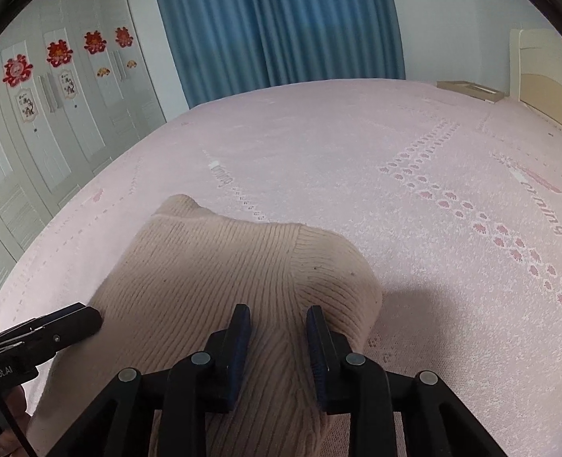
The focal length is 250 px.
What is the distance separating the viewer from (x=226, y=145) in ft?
1.688

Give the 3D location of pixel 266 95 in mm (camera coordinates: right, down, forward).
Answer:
(-65, -618, 1021)

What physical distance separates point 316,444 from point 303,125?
56.3 cm

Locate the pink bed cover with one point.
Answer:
(434, 203)

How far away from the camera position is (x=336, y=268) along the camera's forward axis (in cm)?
14.6

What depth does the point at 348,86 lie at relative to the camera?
3.044ft

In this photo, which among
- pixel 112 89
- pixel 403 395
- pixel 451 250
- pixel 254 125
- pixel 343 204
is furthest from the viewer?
pixel 112 89

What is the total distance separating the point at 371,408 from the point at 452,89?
1347mm

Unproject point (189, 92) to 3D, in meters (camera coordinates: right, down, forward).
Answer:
(-0.835, -1.275, 1.913)

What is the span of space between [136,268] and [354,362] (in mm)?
176

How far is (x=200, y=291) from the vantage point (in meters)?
0.149

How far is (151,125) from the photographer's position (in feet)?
6.540

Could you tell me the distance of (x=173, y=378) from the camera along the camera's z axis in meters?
0.059

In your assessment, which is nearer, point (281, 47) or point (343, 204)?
point (343, 204)

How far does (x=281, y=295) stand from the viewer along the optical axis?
137mm

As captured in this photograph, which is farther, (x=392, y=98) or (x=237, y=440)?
(x=392, y=98)

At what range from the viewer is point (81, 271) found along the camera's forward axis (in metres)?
0.277

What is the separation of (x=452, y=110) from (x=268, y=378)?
0.810 metres
